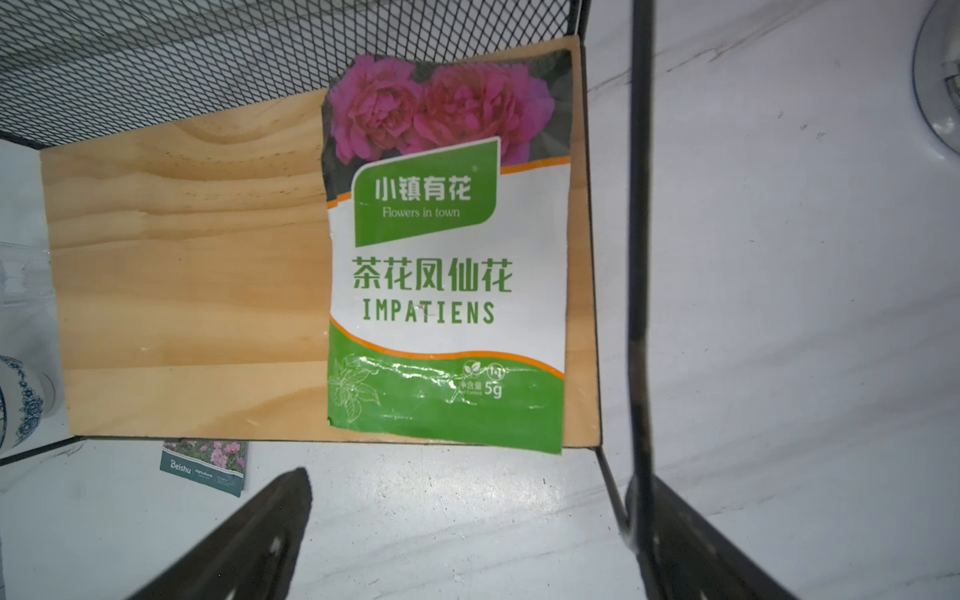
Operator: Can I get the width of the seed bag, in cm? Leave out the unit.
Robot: 9.9
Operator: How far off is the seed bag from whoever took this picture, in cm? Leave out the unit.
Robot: 13.6
